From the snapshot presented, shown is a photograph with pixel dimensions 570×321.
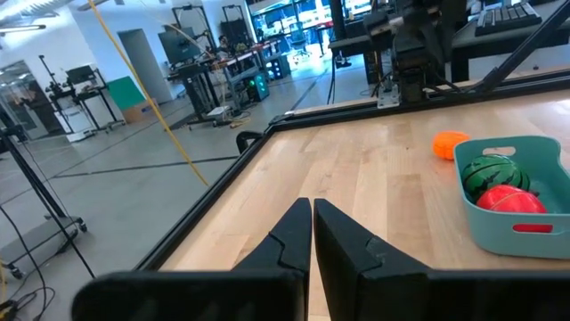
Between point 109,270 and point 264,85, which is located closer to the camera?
point 109,270

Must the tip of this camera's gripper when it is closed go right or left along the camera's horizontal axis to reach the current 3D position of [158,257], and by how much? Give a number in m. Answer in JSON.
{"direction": "left", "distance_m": 0.190}

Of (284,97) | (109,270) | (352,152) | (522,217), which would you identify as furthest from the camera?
(284,97)

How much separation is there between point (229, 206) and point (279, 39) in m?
4.881

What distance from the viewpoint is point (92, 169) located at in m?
3.859

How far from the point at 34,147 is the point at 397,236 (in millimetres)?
6989

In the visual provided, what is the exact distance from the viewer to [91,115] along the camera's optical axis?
5348 millimetres

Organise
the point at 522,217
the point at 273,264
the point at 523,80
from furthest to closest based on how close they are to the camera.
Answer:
the point at 523,80 > the point at 522,217 > the point at 273,264

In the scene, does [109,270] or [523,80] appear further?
[109,270]

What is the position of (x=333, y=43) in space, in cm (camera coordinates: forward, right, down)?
(115.5, 18.6, -48.2)

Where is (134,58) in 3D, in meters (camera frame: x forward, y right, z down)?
(5.307, -2.845, -1.943)

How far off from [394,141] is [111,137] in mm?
5774

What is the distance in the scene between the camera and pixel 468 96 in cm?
62.5

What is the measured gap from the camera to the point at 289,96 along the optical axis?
4.179 m

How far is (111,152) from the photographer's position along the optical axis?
442.6cm

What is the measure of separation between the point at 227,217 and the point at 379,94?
0.527 m

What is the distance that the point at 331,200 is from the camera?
1.443ft

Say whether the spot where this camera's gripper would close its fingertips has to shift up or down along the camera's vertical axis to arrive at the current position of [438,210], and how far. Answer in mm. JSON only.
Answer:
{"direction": "down", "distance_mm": 40}

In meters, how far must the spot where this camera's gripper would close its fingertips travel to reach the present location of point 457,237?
0.273

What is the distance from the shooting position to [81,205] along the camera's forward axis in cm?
280.8

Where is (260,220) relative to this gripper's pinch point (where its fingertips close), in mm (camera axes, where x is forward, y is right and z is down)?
(330, -51, 68)

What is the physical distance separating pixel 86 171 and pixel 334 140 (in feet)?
13.946

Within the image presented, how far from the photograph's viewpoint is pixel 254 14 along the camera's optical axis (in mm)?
4770

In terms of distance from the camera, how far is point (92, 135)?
562.1 centimetres

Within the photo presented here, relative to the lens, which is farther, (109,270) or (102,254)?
(102,254)

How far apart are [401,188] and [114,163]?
4.230 meters

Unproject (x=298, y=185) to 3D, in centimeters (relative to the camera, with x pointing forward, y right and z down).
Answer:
(50.8, 2.0, 3.8)
